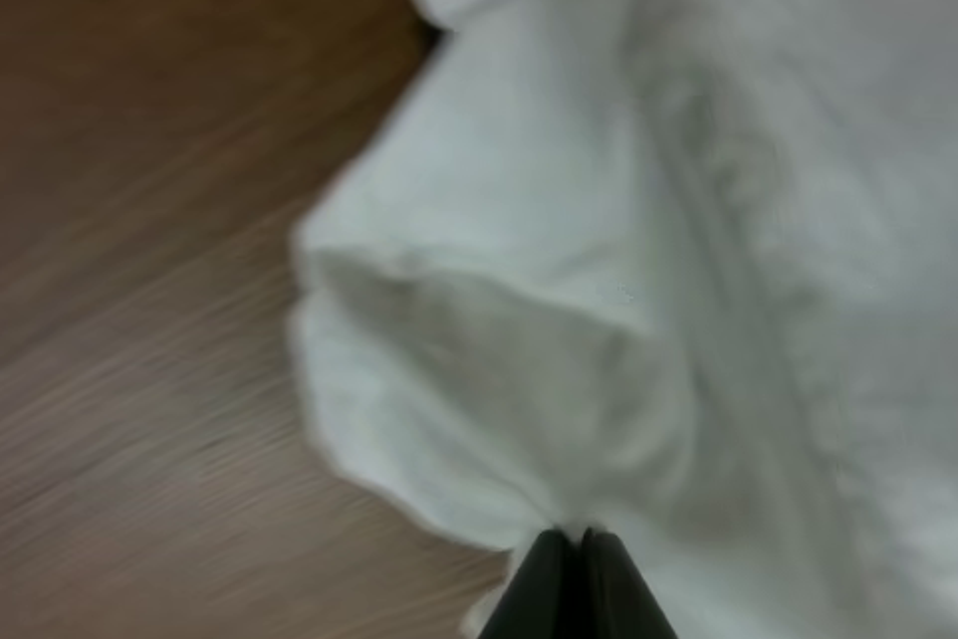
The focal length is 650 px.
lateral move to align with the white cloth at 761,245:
right 4 centimeters
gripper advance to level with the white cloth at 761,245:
7 centimeters
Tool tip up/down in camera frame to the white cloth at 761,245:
up
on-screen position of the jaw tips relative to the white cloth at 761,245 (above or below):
below
